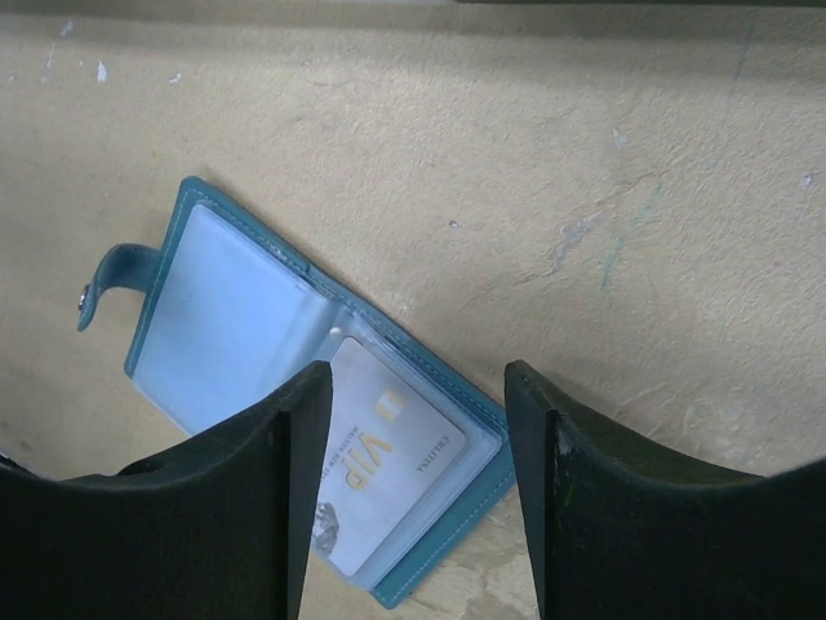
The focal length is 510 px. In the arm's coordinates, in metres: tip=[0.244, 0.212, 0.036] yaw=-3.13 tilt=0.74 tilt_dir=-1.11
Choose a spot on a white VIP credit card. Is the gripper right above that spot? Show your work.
White VIP credit card: pixel (391, 446)
Going straight down, the gripper lands at: (445, 347)
Error right in the picture ≈ -0.016 m
Error up in the picture ≈ -0.034 m
Picture right, in the arm's axes = (cos(yaw), sin(yaw)) = (cos(-3.13), sin(-3.13)) = (-1.000, -0.012)
Picture up, in the arm's axes = (-sin(yaw), cos(yaw)) = (0.012, -1.000)
Move = error right * picture right + error up * picture up = -0.016 * (-1.000, -0.012) + (-0.034) * (0.012, -1.000) = (0.016, 0.034) m
New position = tip + move = (0.244, 0.212) + (0.016, 0.034) = (0.260, 0.246) m
Length of the move = sqrt(0.016^2 + 0.034^2) = 0.038 m
Lined up (within 0.02 m)? 0.038 >= 0.02, so no
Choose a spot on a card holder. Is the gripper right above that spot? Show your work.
Card holder: pixel (239, 310)
Going straight down, the gripper lands at: (445, 347)
Error right in the picture ≈ -0.076 m
Error up in the picture ≈ 0.010 m
Picture right, in the arm's axes = (cos(yaw), sin(yaw)) = (cos(-3.13), sin(-3.13)) = (-1.000, -0.012)
Picture up, in the arm's axes = (-sin(yaw), cos(yaw)) = (0.012, -1.000)
Move = error right * picture right + error up * picture up = -0.076 * (-1.000, -0.012) + 0.010 * (0.012, -1.000) = (0.076, -0.009) m
New position = tip + move = (0.244, 0.212) + (0.076, -0.009) = (0.320, 0.203) m
Length of the move = sqrt(0.076^2 + (-0.009)^2) = 0.077 m
Lined up (within 0.02 m)? 0.077 >= 0.02, so no
